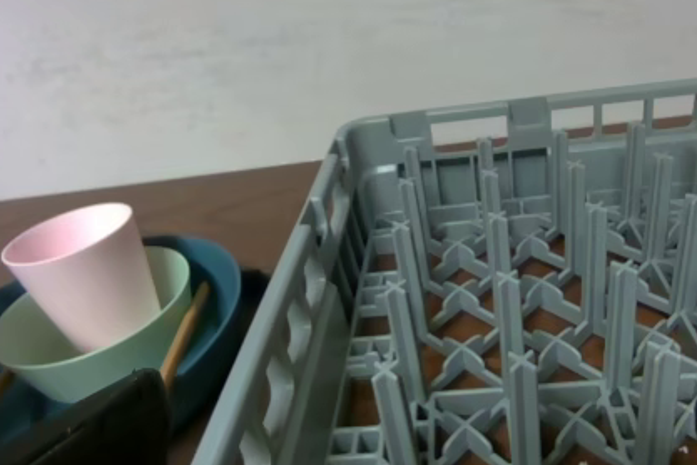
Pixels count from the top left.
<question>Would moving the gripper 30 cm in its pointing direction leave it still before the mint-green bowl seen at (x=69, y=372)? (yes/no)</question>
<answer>no</answer>
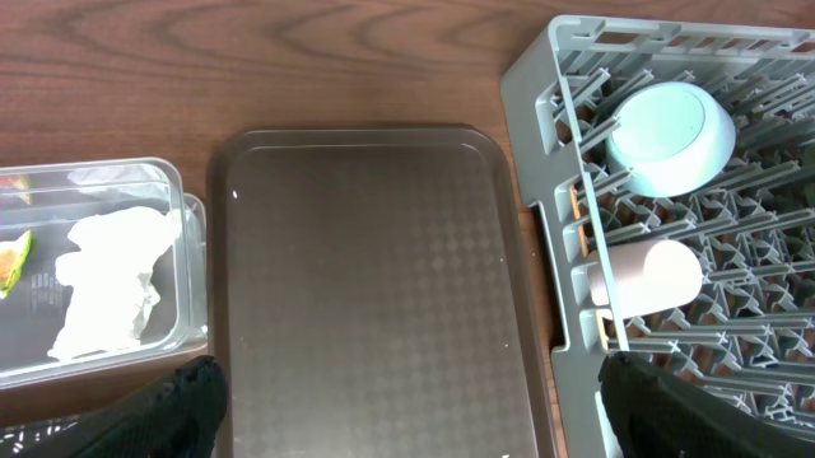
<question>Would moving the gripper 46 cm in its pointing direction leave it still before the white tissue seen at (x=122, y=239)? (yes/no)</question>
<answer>no</answer>
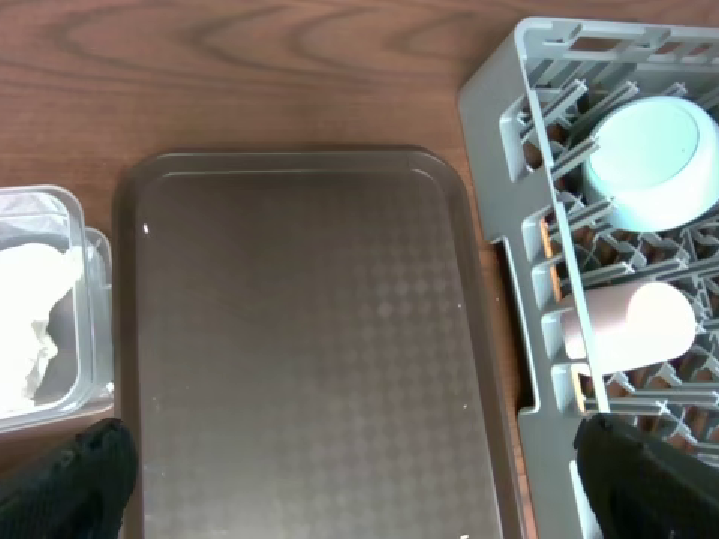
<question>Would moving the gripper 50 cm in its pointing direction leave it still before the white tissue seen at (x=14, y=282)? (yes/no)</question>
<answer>no</answer>
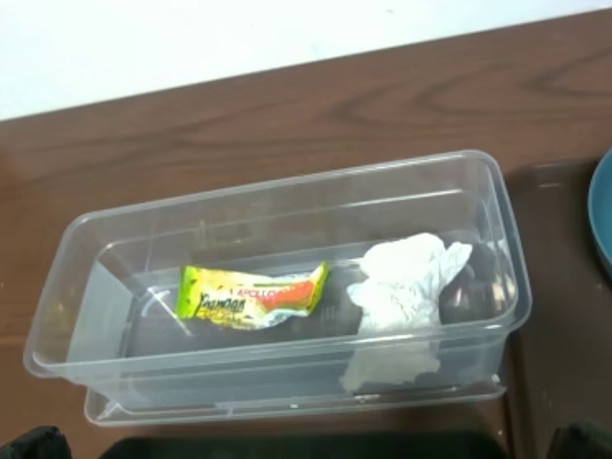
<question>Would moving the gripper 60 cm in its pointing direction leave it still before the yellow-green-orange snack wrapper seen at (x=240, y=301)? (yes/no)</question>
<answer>no</answer>
